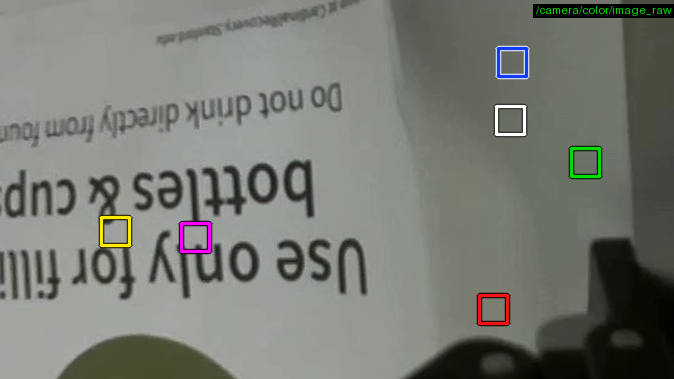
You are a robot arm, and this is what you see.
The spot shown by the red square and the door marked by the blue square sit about 6 cm from each other.
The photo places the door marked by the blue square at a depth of 21 cm.
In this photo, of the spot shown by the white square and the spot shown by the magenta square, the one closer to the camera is the spot shown by the white square.
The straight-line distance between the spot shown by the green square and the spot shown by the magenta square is 12 cm.
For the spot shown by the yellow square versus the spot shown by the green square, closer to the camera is the spot shown by the green square.
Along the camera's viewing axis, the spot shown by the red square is 21 cm out.
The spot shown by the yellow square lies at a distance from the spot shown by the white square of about 13 cm.
